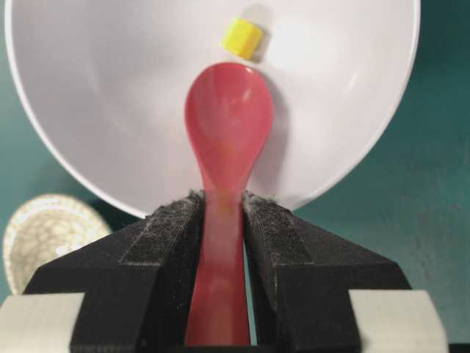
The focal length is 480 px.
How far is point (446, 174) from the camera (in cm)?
22.3
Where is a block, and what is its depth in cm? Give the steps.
Location: (244, 36)
Edges: (237, 55), (250, 20)
Span in pixels = √((250 − 237)² + (55 − 20)²) = 37 px
Actual span ≈ 1.5 cm
Depth = focal length × actual span / span in pixels = 480 × 1.5 / 37 = 19.5 cm
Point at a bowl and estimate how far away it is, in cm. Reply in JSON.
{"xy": [111, 89], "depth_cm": 20.7}
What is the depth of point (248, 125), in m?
0.191
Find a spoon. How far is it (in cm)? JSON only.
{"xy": [227, 124], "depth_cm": 19.1}
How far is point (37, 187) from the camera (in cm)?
26.7
